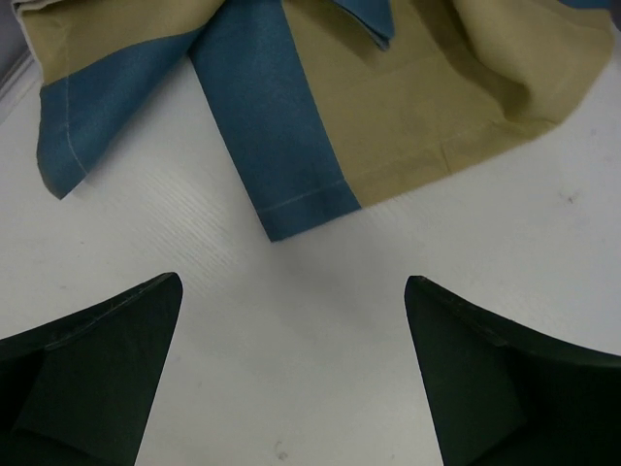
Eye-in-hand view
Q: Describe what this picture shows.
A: A crumpled blue and tan fabric lies on a whitish surface, with two dark gripper fingers reaching in from the lower corners.
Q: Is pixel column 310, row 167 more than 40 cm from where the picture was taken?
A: No
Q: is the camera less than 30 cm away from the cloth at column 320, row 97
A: Yes
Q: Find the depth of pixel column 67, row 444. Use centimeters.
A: Around 8 cm
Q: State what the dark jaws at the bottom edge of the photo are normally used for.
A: Gripping and holding objects
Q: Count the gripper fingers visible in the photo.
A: There are two gripper fingers.
